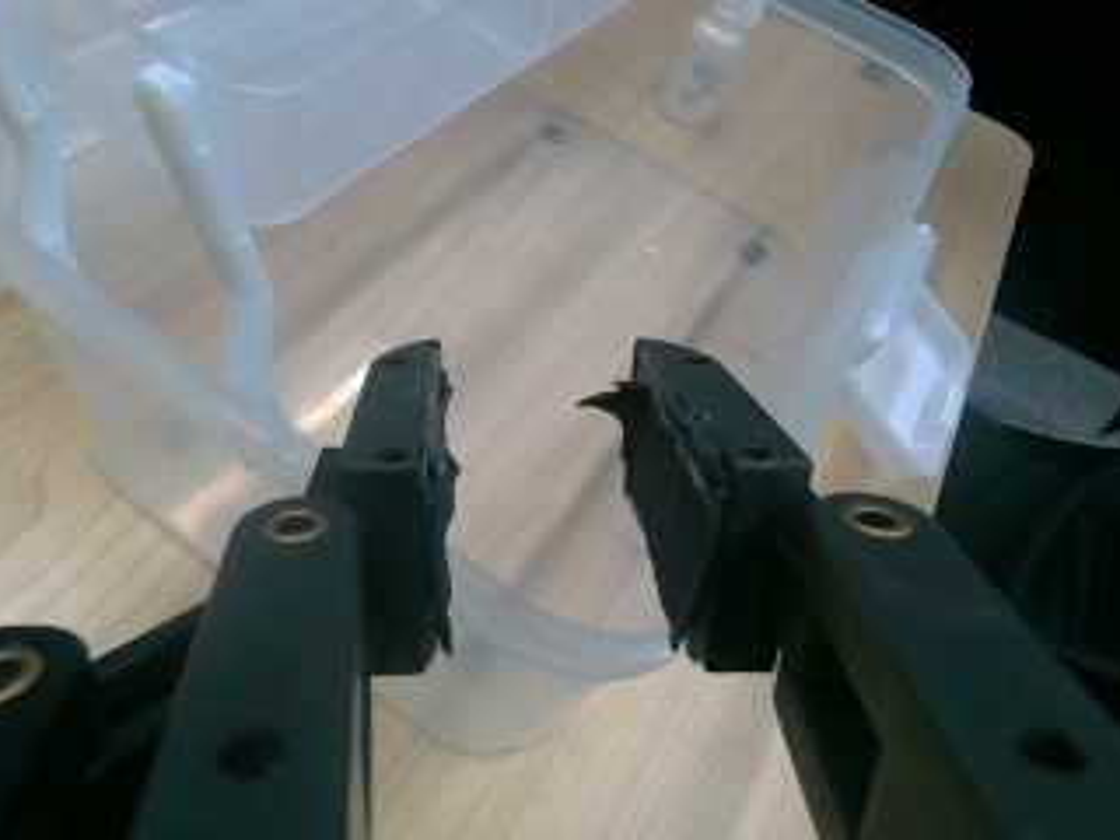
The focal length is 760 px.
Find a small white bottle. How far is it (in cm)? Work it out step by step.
Pixel: (698, 89)
Endpoints: (683, 45), (733, 69)
Size in pixels = √((733 - 683)² + (69 - 45)²) = 55 px
True size ≈ 3.0 cm
Depth = focal length × true size / size in pixels = 760 × 3.0 / 55 = 41.5 cm
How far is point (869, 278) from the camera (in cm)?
21.5
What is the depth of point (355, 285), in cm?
30.6
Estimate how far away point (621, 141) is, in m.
0.41
